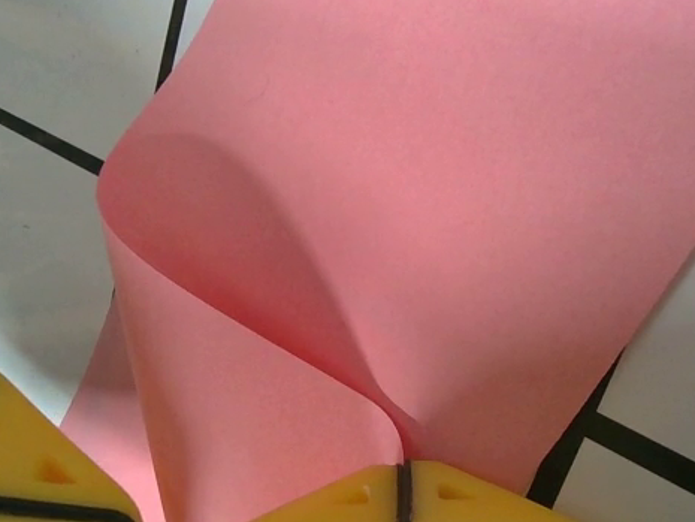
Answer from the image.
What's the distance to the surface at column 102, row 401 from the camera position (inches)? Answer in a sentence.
The surface at column 102, row 401 sits 5.6 in from the camera.
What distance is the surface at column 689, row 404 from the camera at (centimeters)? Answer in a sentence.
Along the camera's viewing axis, the surface at column 689, row 404 is 7.1 cm out.
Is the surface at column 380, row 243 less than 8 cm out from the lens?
No
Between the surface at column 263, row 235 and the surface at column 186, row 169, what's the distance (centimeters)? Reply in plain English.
Straight-line distance, the surface at column 263, row 235 to the surface at column 186, row 169: 2.5 cm.
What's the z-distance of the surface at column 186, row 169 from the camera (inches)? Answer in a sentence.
From the viewpoint of this photo, the surface at column 186, row 169 is 4.8 in away.
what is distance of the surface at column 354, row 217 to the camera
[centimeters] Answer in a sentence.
Looking through the camera, the surface at column 354, row 217 is about 9.9 cm away.
